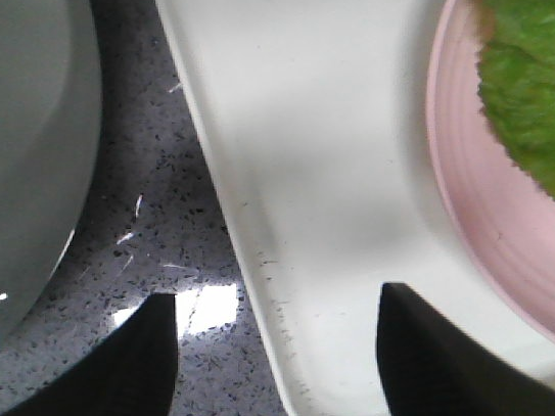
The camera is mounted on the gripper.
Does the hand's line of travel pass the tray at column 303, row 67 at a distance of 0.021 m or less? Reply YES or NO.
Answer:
NO
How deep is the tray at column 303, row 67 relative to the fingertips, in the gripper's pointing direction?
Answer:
11.1 cm
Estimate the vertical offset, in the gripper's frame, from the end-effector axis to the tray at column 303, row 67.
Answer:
4.4 cm up
